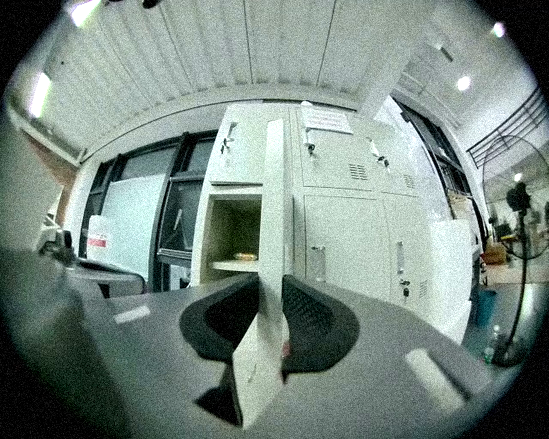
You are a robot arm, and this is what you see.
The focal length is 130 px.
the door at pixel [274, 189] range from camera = 116mm
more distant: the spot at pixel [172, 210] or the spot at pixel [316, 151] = the spot at pixel [172, 210]
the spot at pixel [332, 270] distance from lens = 325mm
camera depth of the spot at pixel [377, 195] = 381mm
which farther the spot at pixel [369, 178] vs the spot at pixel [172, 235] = the spot at pixel [172, 235]
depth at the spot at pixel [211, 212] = 386mm
